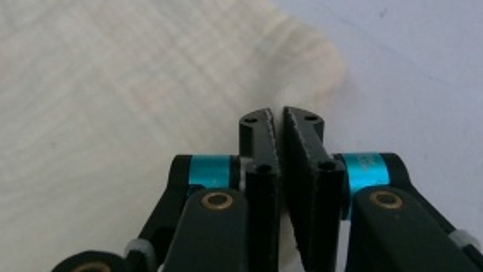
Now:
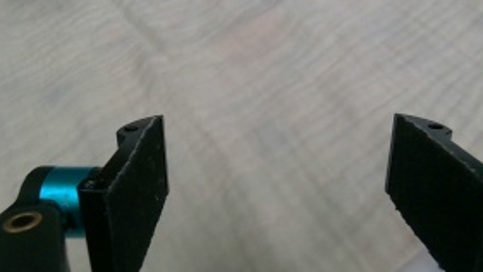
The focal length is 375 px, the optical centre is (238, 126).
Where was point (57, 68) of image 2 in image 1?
out of view
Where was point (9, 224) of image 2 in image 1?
on the gripper
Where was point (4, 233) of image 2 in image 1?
on the gripper
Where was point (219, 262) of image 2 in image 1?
out of view
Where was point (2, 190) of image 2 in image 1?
out of view
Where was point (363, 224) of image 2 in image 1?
out of view
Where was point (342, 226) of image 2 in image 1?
out of view
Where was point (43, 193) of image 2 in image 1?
on the gripper
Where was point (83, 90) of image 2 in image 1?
out of view
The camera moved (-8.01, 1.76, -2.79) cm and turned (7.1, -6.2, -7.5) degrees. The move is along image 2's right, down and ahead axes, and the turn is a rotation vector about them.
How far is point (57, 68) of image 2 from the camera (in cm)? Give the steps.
In image 1: out of view, so can't triangulate
Estimated depth ≈ 21.7 cm
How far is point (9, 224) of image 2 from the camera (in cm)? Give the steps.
In image 1: it moves with the camera, so can't triangulate
Estimated depth ≈ 6.4 cm
